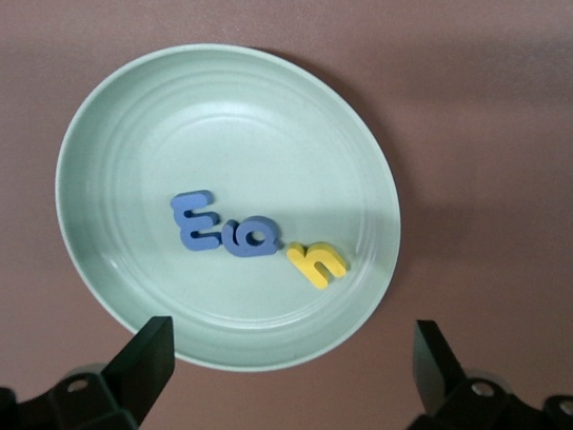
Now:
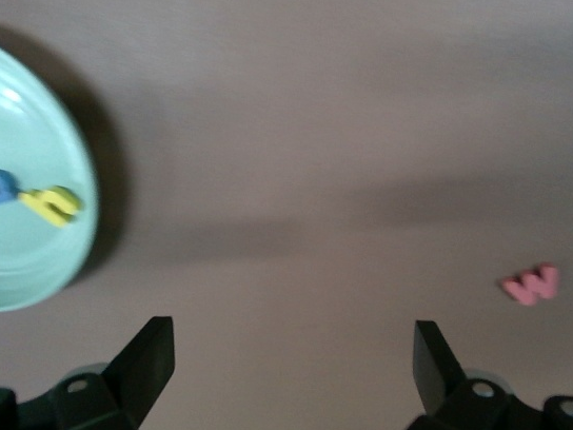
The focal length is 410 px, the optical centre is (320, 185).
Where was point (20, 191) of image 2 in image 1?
[284, 244]
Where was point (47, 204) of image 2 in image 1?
[314, 263]
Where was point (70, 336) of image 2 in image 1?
[279, 395]
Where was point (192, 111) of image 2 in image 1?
[507, 182]
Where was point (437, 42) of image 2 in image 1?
out of view
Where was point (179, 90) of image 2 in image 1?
[500, 158]
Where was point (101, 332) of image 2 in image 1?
[317, 395]
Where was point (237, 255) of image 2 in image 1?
[502, 338]
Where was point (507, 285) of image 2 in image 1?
out of view
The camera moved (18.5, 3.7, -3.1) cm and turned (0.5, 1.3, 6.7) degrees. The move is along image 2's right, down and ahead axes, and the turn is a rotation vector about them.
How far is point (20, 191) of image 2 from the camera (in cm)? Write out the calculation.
Match in image 1: (284, 244)
Lens distortion: small
Corrected for the turn = (284, 244) rotated by (-0.5, -1.3, -6.7) degrees = (282, 252)
Shift in x = 282 - 20 = 262 px
Pixels from centre = 282 - 320 = -38 px
Depth = (focal length * move right - pixels from centre * move ahead) / shift = (410 * 18.5 - (-38) * (-3.1)) / 262 = (7585 - 117.8) / 262 = 7467.2 / 262 = 28.5 cm
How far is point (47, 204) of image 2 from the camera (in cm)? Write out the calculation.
Match in image 1: (314, 263)
Lens distortion: small
Corrected for the turn = (314, 263) rotated by (-0.5, -1.3, -6.7) degrees = (314, 267)
Shift in x = 314 - 47 = 267 px
Pixels from centre = 314 - 320 = -6 px
Depth = (focal length * move right - pixels from centre * move ahead) / shift = (410 * 18.5 - (-6) * (-3.1)) / 267 = (7585 - 18.6) / 267 = 7566.4 / 267 = 28.3 cm
